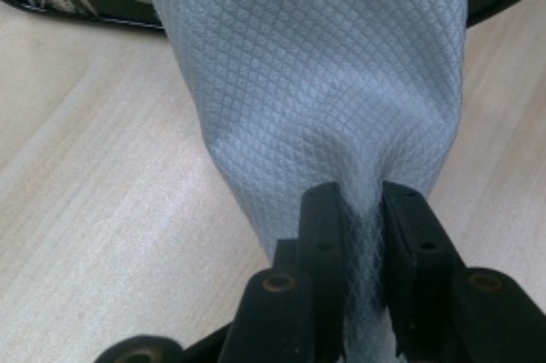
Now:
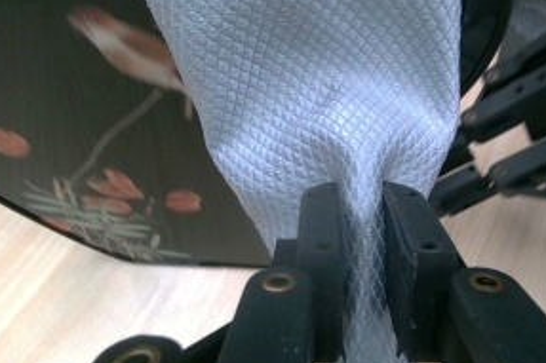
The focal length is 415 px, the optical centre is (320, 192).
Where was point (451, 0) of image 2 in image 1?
moved
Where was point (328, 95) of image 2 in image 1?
moved
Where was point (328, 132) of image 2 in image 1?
moved
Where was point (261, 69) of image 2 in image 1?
moved
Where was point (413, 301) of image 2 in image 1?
on the gripper
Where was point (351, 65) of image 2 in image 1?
moved
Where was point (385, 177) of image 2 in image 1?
moved
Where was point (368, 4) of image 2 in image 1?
moved
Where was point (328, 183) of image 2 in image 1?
moved
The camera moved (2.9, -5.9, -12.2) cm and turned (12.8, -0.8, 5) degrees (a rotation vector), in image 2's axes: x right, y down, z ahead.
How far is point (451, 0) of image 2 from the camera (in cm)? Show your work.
Match in image 1: it moved, so can't triangulate
Depth by eye ≈ 8.7 cm
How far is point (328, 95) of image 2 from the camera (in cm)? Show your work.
Match in image 1: it moved, so can't triangulate
Depth by eye ≈ 9.3 cm
